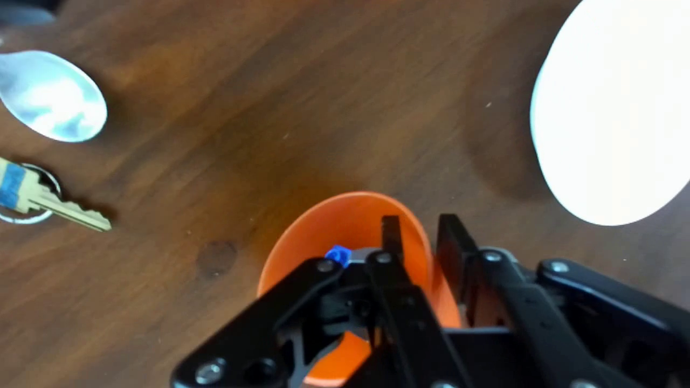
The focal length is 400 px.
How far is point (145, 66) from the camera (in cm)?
17.3
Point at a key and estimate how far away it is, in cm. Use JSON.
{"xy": [25, 194], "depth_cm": 16.5}
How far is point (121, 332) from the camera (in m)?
0.193
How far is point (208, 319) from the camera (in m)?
0.205
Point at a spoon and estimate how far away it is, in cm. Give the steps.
Pixel: (51, 96)
Endpoints: (32, 129), (66, 61)
Apparent span = √((66 − 32)² + (129 − 61)²) = 76 px
Real span ≈ 3.0 cm
Distance = focal length × real span ÷ apparent span = 400 × 3.0 ÷ 76 = 15.8 cm
